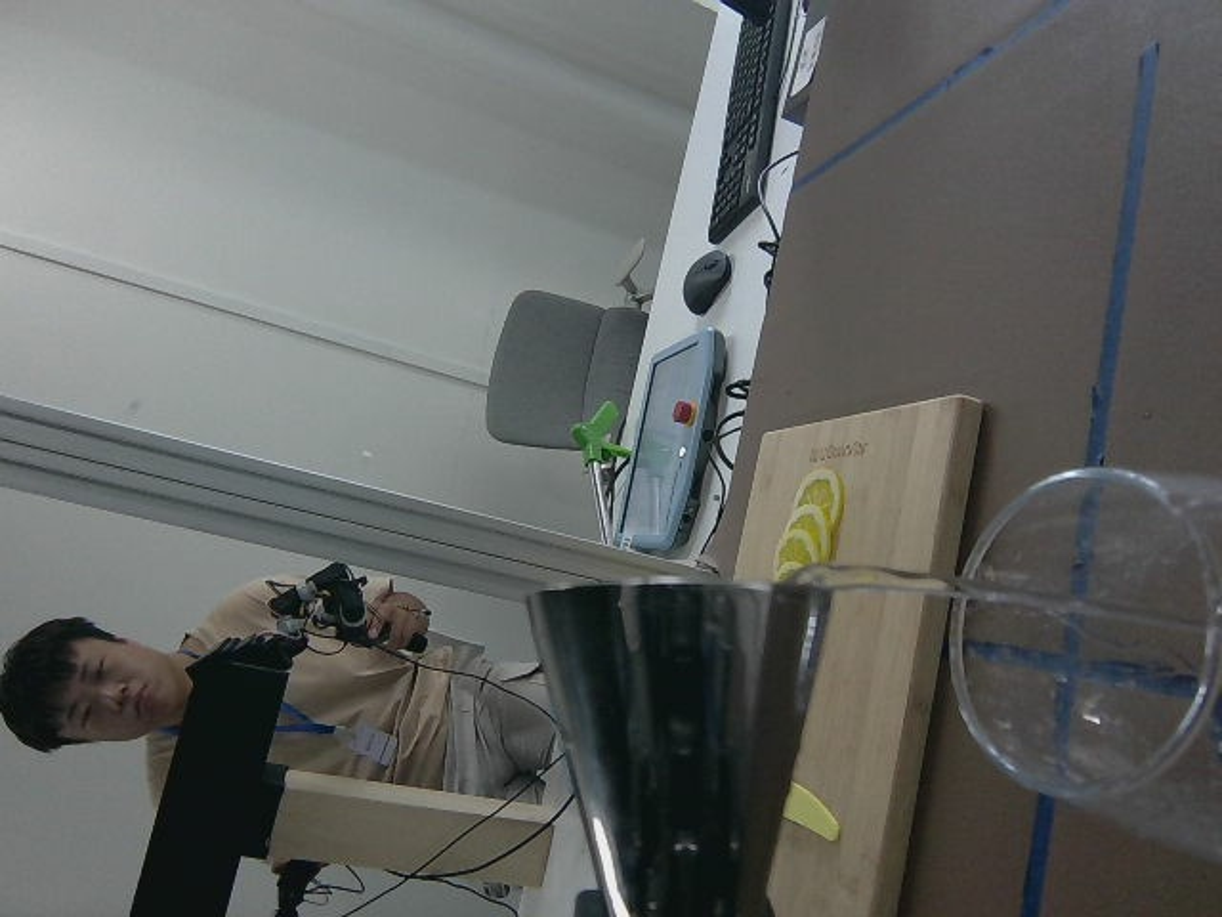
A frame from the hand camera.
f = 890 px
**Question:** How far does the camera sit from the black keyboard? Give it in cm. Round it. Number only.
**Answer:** 127

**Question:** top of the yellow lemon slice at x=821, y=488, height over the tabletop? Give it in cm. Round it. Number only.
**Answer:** 2

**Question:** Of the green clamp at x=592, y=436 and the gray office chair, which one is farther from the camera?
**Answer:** gray office chair

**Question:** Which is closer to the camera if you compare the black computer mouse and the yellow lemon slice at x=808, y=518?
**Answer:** yellow lemon slice

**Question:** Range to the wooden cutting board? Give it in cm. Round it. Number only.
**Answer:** 53

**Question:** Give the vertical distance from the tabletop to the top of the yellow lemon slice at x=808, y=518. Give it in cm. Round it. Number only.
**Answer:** 3

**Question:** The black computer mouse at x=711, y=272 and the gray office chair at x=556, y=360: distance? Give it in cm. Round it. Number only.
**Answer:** 111

